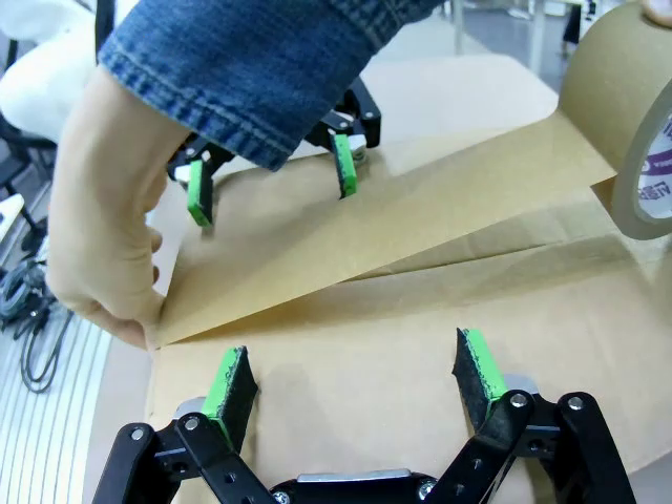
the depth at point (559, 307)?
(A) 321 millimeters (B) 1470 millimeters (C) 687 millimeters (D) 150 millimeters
(D) 150 millimeters
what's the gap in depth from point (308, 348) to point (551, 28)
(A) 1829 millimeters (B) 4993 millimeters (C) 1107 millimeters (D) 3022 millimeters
(D) 3022 millimeters
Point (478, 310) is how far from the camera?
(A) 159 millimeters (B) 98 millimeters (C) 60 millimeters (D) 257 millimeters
(A) 159 millimeters
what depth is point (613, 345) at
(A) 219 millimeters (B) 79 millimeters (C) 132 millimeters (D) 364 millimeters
(C) 132 millimeters
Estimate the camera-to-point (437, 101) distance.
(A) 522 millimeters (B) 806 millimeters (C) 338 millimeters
(A) 522 millimeters
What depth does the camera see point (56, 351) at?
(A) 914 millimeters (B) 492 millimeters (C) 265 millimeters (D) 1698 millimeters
(B) 492 millimeters
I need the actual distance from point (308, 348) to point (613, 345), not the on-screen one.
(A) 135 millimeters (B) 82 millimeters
(A) 135 millimeters
